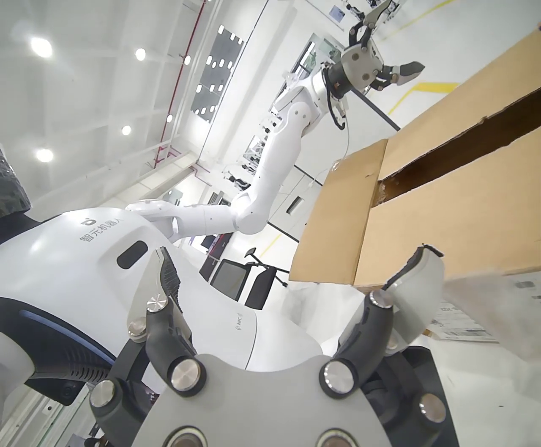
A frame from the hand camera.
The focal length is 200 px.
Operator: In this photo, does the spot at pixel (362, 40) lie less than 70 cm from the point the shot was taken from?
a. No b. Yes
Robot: b. Yes
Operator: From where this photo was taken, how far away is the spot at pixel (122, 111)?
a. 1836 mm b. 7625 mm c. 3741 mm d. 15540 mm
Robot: c. 3741 mm
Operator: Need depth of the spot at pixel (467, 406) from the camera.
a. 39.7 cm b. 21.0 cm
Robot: b. 21.0 cm
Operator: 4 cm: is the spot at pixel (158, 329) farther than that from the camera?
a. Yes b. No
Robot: a. Yes
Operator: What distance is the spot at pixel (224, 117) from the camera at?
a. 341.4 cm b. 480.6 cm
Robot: b. 480.6 cm
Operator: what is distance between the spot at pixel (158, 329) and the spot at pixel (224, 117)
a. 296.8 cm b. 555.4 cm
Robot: b. 555.4 cm
